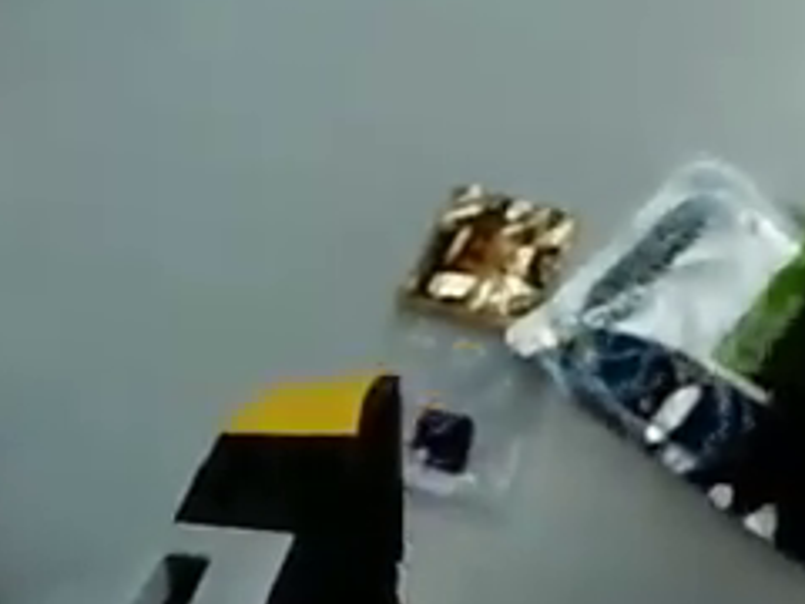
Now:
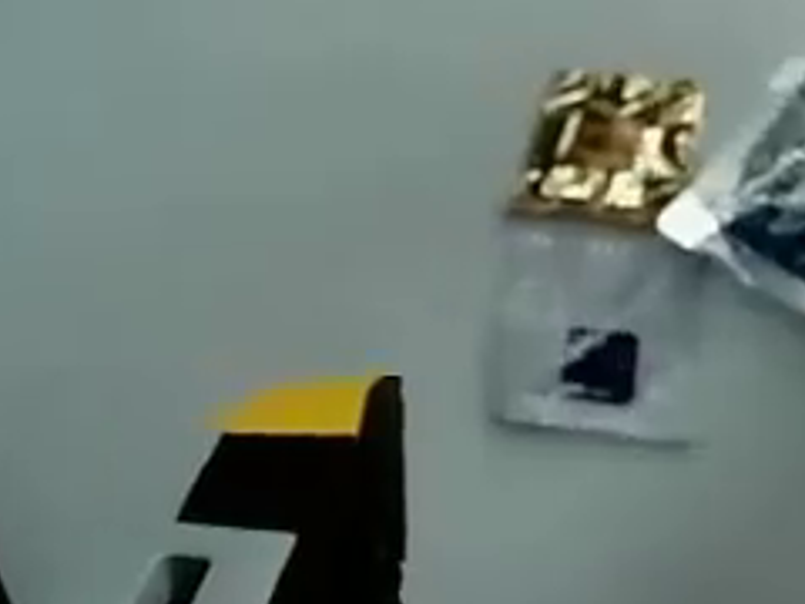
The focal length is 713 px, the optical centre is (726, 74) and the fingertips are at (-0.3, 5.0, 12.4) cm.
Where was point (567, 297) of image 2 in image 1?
[430, 385]
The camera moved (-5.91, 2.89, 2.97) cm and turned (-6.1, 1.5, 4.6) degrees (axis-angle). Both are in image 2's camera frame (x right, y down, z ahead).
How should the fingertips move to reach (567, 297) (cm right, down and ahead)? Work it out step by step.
In image 1: (430, 385)
Lens distortion: too large to triangulate
Estimated depth ≈ 21.0 cm
Right of the camera ≈ -4.9 cm
Down from the camera ≈ 6.9 cm
From the fingertips = (right, down, depth) - fingertips = (-4.9, 6.9, 21.0) - (-0.3, 5.0, 12.4) = (-4.6, 1.9, 8.6) cm
Would the fingertips close on that exact spot? no
